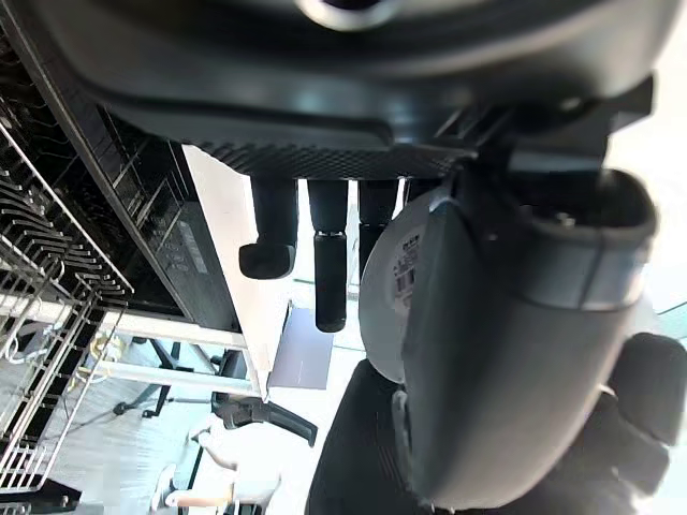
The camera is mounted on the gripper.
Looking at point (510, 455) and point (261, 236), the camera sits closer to point (510, 455).
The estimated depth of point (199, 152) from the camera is 22 cm.
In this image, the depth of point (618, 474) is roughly 10 cm.
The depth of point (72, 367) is 53 cm.
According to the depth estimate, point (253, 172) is 9 cm from the camera.
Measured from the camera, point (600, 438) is 11 cm away.
